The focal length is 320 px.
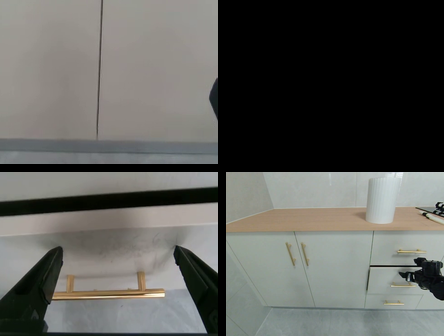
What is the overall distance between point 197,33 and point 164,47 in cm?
7.2

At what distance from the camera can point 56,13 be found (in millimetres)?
645

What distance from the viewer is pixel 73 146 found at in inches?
38.72

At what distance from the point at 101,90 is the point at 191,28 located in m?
0.24

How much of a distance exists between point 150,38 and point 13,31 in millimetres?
291

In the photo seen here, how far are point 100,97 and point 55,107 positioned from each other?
0.12m

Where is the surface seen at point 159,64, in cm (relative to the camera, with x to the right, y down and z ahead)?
(11.2, -3.9, 74.1)

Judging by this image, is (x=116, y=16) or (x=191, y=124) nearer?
(x=116, y=16)

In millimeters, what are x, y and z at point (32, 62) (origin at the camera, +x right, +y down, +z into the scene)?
(-174, -45, 712)

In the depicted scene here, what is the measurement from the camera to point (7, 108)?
794mm

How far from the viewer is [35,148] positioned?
975mm

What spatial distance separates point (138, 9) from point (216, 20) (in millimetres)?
162

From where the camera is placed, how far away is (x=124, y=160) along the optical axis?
0.98m

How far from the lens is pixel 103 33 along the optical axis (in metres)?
0.68

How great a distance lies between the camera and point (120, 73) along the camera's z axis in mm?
751

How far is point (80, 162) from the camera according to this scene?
95.9 cm

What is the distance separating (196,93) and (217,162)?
1.040 feet

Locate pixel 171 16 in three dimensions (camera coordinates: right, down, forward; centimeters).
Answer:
(12.2, -13.0, 66.7)

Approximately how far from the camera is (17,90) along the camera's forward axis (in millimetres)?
760
